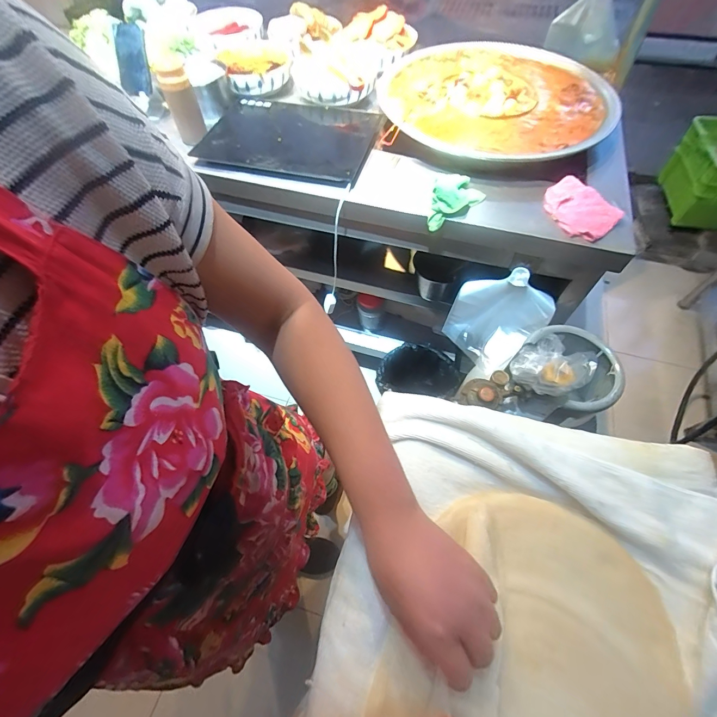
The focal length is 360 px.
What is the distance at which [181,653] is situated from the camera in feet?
1.07

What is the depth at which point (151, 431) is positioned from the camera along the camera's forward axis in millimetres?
209

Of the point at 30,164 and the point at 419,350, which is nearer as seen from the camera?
the point at 30,164

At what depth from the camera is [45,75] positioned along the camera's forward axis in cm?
16.6

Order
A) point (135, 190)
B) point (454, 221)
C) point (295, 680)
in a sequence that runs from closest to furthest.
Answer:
point (135, 190), point (454, 221), point (295, 680)

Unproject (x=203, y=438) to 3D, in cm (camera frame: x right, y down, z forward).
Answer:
(-10.6, 5.4, 24.3)

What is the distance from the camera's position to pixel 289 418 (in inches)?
25.04

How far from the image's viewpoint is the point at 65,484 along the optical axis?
0.548 ft

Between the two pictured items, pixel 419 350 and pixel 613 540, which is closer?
pixel 613 540

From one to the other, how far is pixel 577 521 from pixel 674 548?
8.0 cm

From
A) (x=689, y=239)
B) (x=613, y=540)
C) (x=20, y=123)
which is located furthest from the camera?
(x=689, y=239)

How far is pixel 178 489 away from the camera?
222 mm

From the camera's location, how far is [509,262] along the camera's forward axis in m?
0.79

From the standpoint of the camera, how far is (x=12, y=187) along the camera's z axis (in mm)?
160

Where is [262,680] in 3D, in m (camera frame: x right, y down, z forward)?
(-0.266, 0.891, 0.989)

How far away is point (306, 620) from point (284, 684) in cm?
14.8

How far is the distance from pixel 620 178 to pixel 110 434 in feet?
3.78

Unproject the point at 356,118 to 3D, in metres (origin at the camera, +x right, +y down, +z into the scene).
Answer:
(-0.007, -0.637, 0.950)

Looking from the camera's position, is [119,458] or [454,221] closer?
[119,458]

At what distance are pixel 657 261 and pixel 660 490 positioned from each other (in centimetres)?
191.4

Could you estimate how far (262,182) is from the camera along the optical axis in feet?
2.69

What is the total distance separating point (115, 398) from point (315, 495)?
0.54 m

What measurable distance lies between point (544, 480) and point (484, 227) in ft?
1.81
